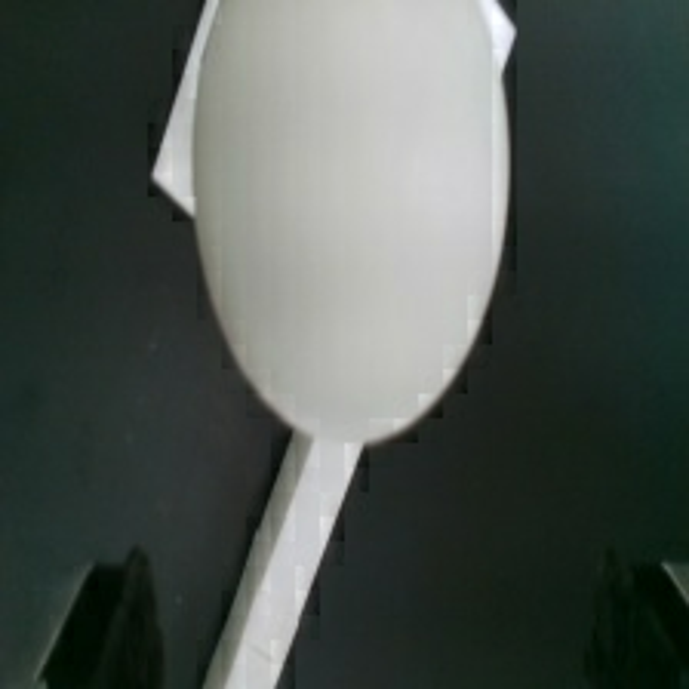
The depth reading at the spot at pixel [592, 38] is 24 centimeters.
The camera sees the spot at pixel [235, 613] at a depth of 24 centimeters.
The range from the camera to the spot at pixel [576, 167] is 25 centimeters.
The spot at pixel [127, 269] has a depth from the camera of 21 centimeters.
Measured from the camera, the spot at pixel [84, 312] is 21 centimeters away.
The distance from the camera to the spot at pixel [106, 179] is 20 centimeters.
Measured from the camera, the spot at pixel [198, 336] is 22 centimeters away.
